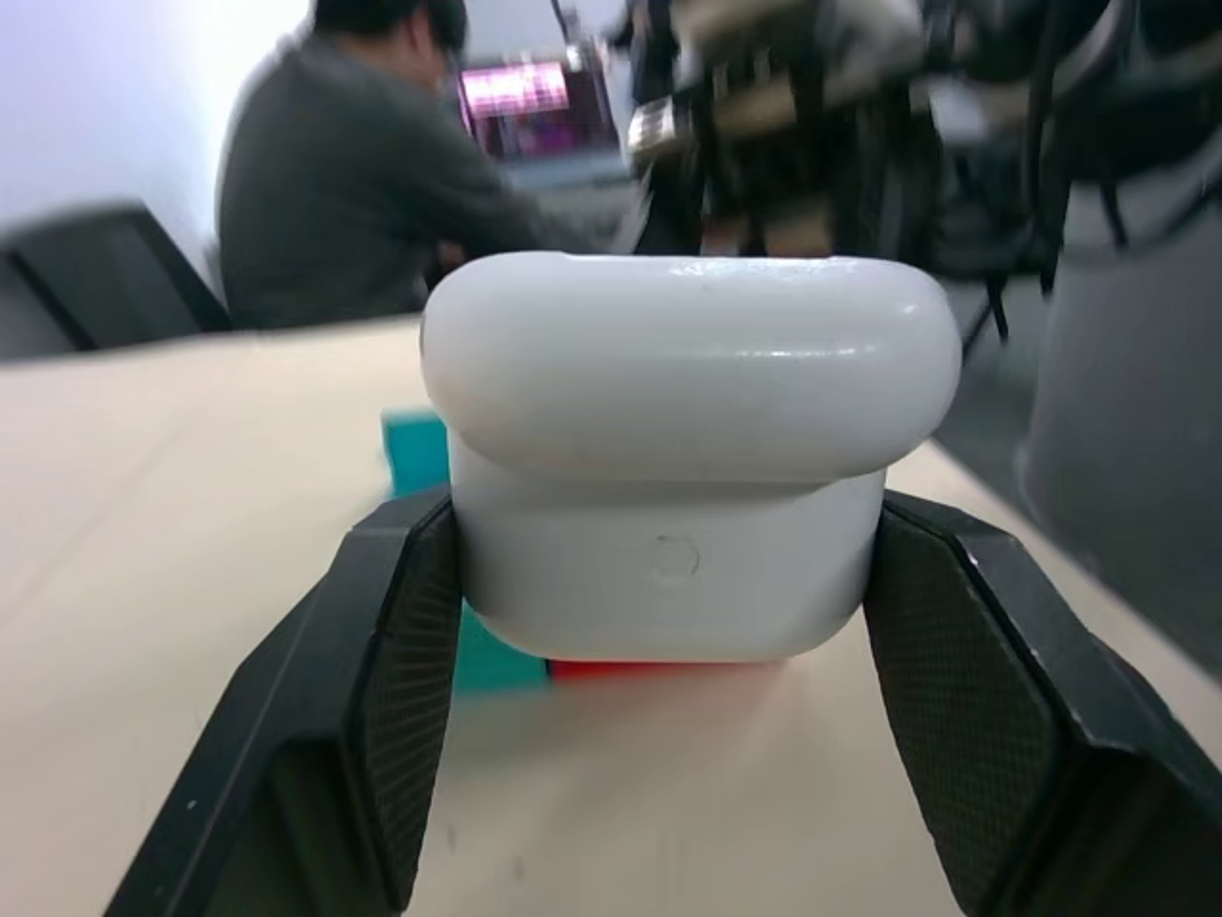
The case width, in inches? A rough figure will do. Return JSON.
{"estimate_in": 2}
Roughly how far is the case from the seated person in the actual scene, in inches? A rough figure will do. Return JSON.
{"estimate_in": 37}
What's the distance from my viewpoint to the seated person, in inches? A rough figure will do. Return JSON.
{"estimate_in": 35}
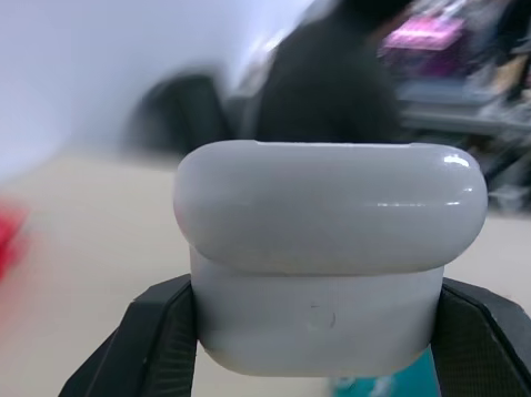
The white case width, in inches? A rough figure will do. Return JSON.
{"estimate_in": 2}
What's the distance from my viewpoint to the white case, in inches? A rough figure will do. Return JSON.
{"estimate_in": 3}
